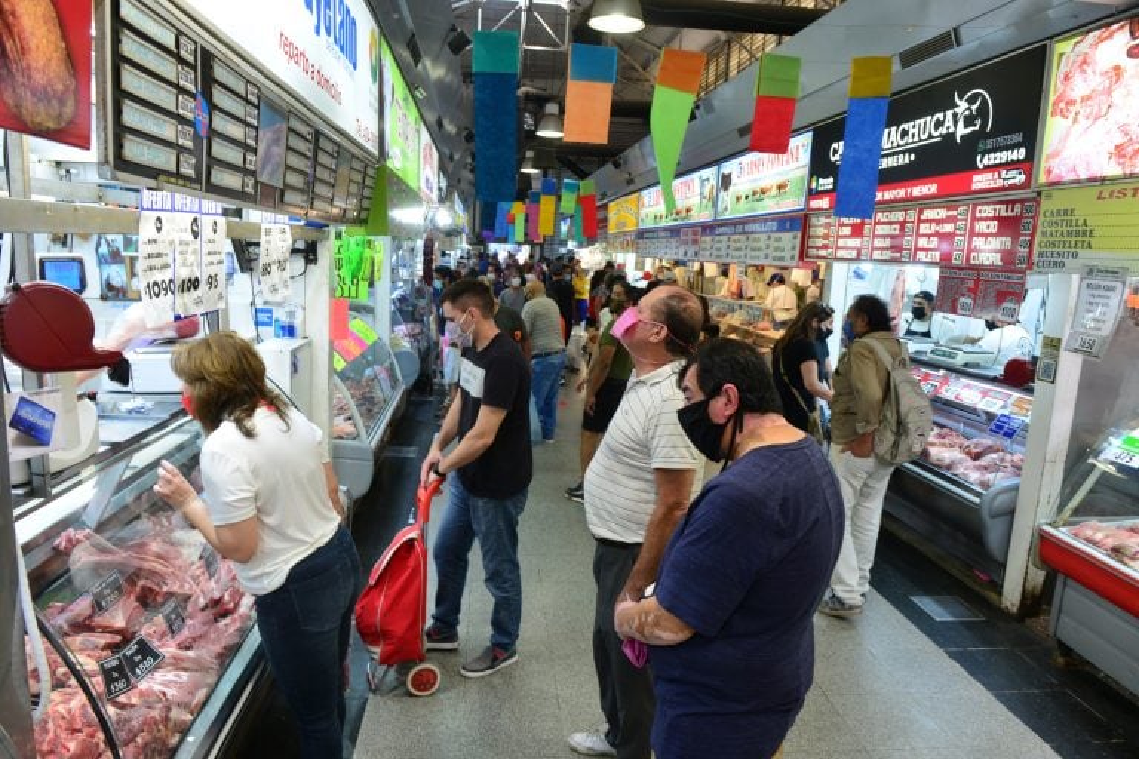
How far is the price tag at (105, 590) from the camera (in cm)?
258.8
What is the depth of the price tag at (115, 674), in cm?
231.6
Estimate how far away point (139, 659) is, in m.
2.473
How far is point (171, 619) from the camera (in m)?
2.861
